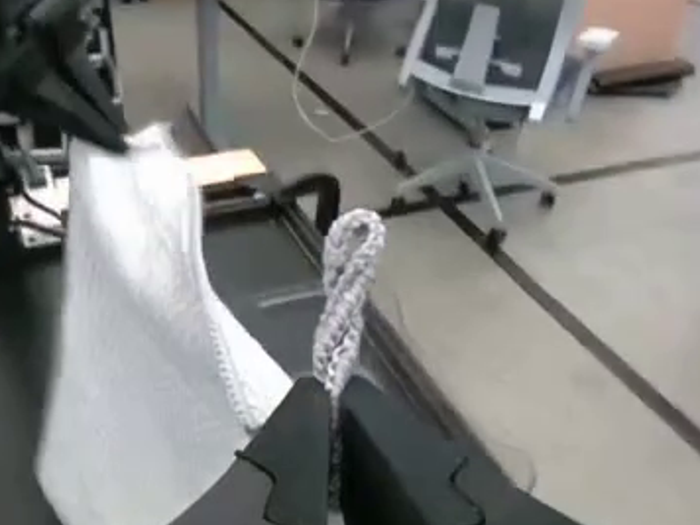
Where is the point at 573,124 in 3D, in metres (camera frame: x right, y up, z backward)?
(1.076, 0.671, -3.322)

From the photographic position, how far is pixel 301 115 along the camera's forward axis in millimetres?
3066

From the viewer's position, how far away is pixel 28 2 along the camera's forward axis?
0.310 m

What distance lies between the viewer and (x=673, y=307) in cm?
225.7

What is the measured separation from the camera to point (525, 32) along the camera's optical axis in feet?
6.735

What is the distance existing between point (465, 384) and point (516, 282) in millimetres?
552

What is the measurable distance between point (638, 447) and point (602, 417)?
112 mm

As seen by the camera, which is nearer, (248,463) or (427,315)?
(248,463)

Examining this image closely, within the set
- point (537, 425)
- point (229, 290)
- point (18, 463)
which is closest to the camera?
point (18, 463)

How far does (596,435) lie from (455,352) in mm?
434

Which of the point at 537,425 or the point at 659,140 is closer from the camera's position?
the point at 537,425

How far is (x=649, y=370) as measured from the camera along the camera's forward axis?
1.994 meters

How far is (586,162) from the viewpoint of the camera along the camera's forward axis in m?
3.033

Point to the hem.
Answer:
(352, 260)

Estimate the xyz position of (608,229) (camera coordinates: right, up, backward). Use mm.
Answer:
(985, 124, -2613)

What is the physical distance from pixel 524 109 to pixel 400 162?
0.743 meters

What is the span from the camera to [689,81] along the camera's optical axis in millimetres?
3948

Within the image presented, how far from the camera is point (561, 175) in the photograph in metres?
2.907
